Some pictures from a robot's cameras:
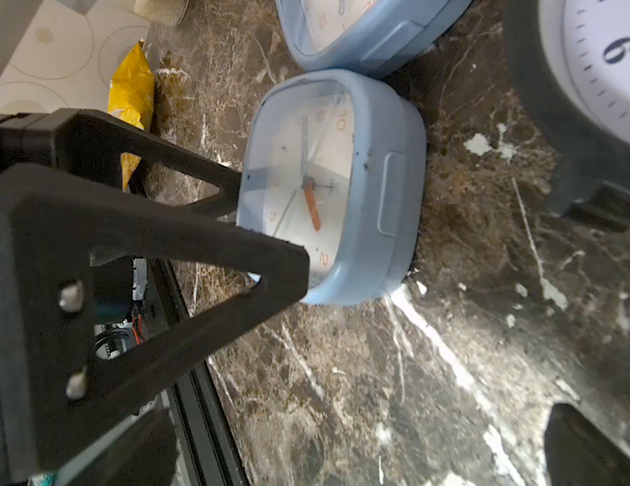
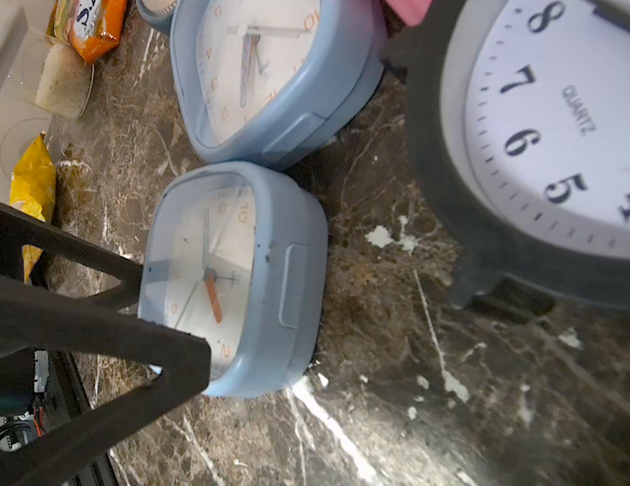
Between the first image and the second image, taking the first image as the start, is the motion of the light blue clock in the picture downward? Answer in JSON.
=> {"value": "yes"}
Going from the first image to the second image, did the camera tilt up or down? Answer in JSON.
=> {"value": "up"}
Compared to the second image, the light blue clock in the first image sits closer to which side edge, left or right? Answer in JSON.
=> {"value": "right"}
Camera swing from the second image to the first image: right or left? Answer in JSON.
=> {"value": "left"}
